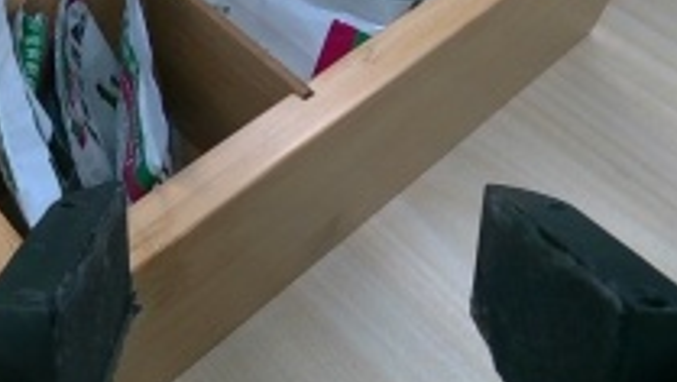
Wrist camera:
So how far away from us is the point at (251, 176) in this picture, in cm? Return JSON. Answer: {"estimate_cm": 14.5}
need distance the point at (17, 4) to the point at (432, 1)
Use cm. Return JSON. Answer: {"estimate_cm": 10.3}
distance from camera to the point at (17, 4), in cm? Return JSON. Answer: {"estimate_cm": 16.7}
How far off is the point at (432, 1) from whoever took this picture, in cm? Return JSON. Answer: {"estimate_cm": 17.7}
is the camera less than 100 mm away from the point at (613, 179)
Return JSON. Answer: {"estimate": false}
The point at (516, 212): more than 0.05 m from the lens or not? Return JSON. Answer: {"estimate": true}
